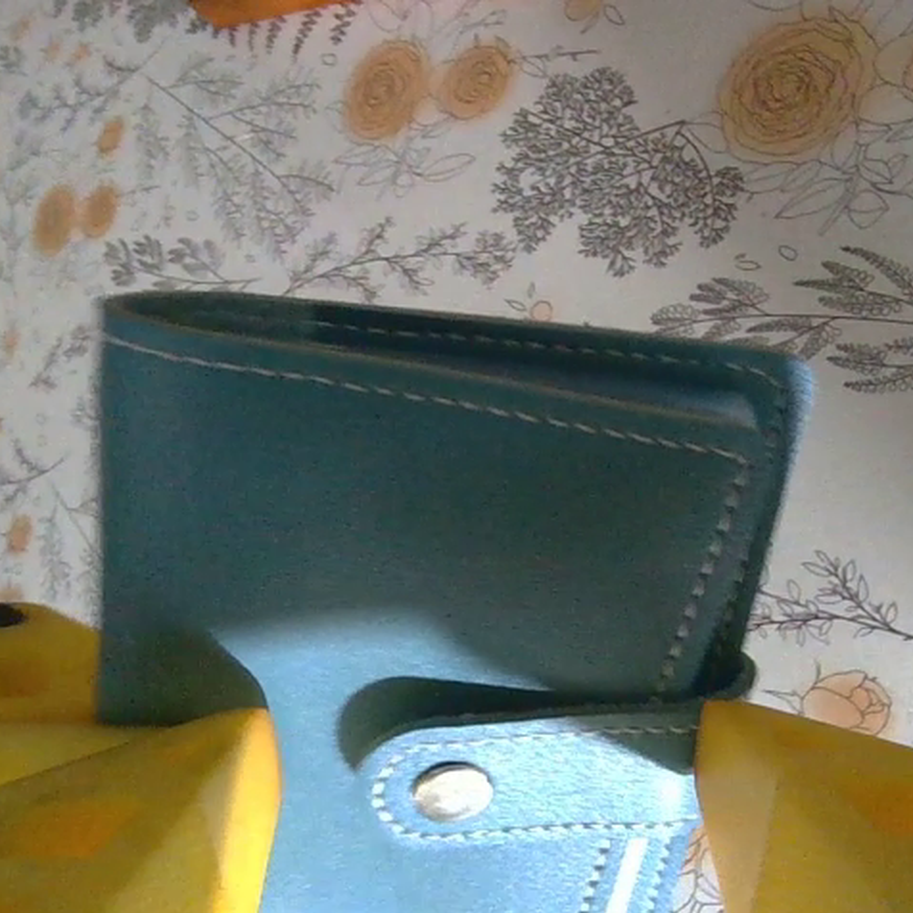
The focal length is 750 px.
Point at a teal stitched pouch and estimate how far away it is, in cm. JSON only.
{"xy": [463, 541], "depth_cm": 8.2}
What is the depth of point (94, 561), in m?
0.333
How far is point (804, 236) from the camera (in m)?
0.194
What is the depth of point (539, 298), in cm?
23.2
